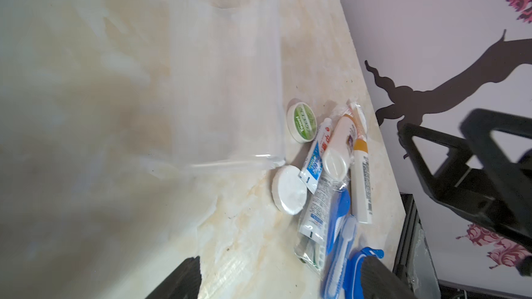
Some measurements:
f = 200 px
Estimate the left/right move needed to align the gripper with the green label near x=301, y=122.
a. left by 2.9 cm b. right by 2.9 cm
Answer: b
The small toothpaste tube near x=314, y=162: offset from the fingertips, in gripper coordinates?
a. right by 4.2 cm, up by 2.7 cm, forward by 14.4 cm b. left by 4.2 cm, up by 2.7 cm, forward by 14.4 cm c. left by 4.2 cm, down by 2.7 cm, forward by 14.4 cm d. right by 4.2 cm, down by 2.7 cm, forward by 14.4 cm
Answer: d
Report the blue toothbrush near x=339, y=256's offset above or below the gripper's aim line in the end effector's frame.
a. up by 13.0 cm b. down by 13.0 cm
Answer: b
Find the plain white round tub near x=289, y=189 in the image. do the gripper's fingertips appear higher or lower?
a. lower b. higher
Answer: a
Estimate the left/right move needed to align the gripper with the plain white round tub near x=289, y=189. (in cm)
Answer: Right by 1.1 cm.
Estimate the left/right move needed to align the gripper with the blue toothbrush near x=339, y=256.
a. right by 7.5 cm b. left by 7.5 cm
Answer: a
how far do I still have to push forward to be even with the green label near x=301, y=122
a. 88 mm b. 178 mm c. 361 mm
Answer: b
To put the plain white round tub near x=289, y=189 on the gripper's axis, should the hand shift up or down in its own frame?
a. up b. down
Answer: b
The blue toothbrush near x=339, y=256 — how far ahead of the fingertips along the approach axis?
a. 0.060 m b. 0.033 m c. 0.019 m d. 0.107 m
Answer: d
